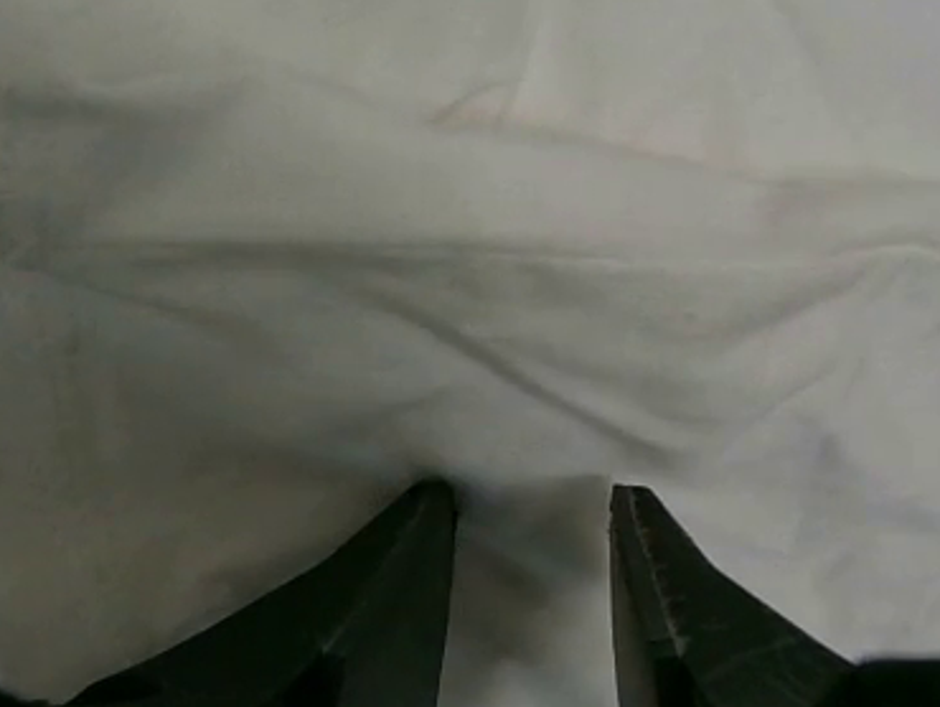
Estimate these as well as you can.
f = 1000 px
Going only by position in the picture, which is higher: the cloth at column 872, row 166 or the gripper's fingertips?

the cloth at column 872, row 166

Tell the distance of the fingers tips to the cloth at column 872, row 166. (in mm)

77 millimeters

